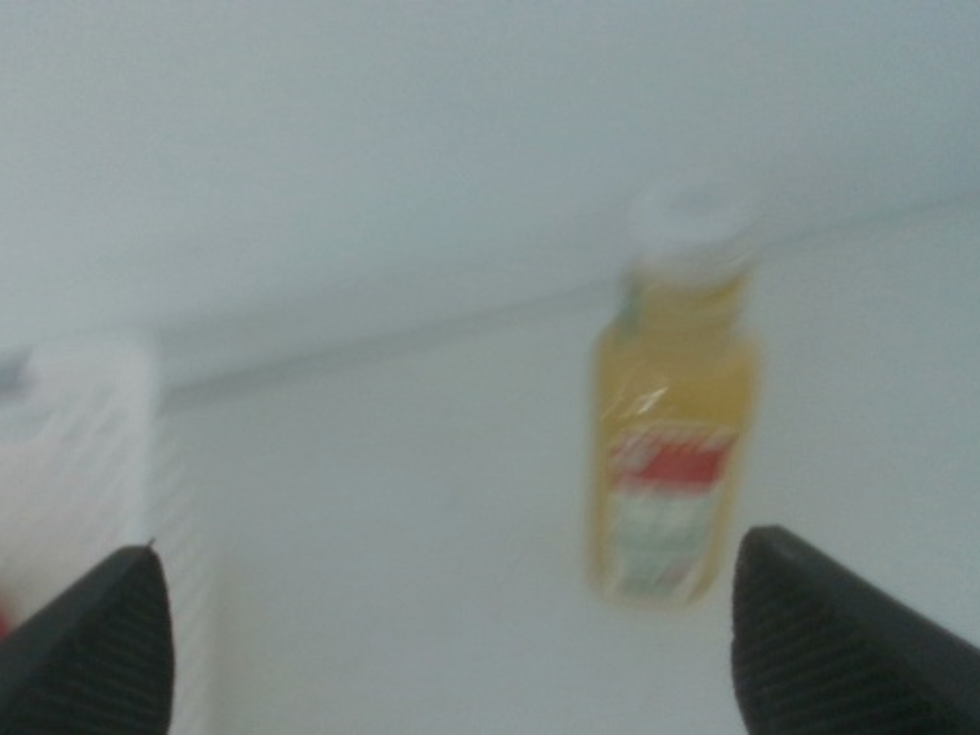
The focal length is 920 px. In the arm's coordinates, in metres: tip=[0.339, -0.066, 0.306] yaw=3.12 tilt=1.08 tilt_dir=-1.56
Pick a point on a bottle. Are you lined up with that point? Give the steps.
Bottle: at (674, 356)
Where the gripper would land if it went straight down: below the image
Gap right in the image ≈ 0.075 m
Gap up in the image ≈ 0.158 m
Image right, in the arm's axes = (cos(yaw), sin(yaw)) = (cos(3.12), sin(3.12)) = (-1.000, 0.022)
Image up, in the arm's axes = (-sin(yaw), cos(yaw)) = (-0.022, -1.000)
Move = gap right × image right + gap up × image up = 0.075 × (-1.000, 0.022) + 0.158 × (-0.022, -1.000) = (-0.078, -0.156) m
New position = tip + move = (0.339, -0.066) + (-0.078, -0.156) = (0.261, -0.222) m
Length of the move = √((-0.078)² + (-0.156)²) = 0.174 m
Lined up (within 0.02 m)? 0.174 ≥ 0.02, so no
